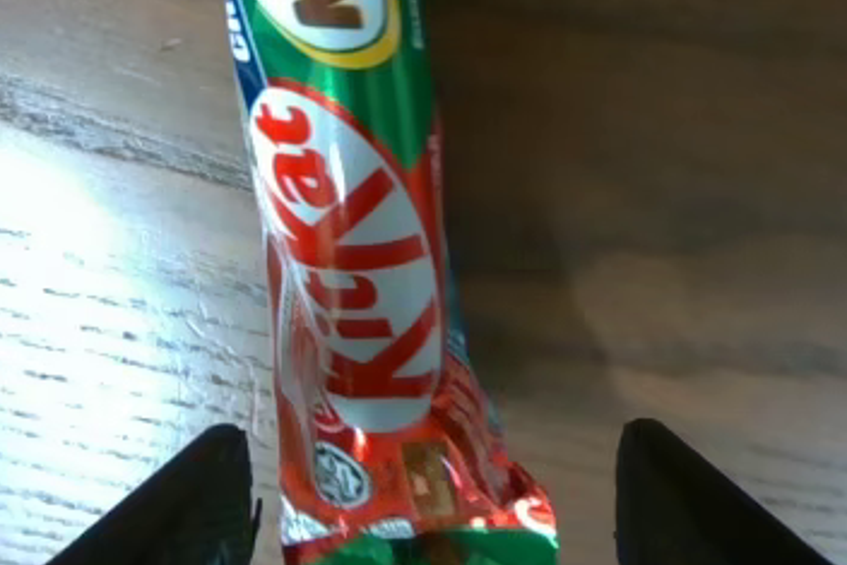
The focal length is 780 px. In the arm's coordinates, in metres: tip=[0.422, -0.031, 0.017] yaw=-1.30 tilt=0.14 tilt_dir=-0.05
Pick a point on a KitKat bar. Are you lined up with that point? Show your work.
KitKat bar: pixel (412, 498)
Spot straight below the gripper: (421, 482)
Error right in the image ≈ -0.002 m
Error up in the image ≈ -0.003 m
Image right, in the arm's axes = (cos(yaw), sin(yaw)) = (cos(-1.30), sin(-1.30)) = (0.267, -0.964)
Image up, in the arm's axes = (-sin(yaw), cos(yaw)) = (0.964, 0.267)
Move = error right * image right + error up * image up = -0.002 * (0.267, -0.964) + (-0.003) * (0.964, 0.267) = (-0.003, 0.001) m
Goal = tip + move = (0.422, -0.031) + (-0.003, 0.001) = (0.419, -0.030) m
Distance to move = sqrt((-0.003)^2 + 0.001^2) = 0.003 m
Lined up (within 0.02 m)? 0.003 < 0.02, so yes
